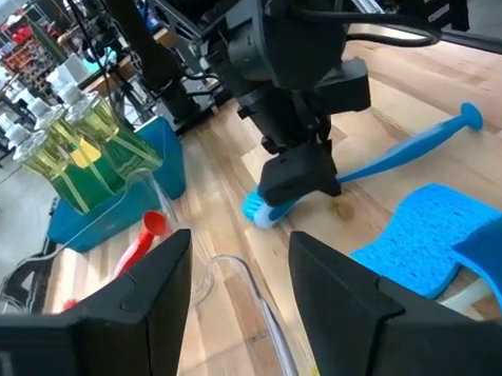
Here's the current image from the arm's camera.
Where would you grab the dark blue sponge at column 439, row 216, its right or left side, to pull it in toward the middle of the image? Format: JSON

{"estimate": "left"}

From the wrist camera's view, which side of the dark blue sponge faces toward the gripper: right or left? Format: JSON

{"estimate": "left"}

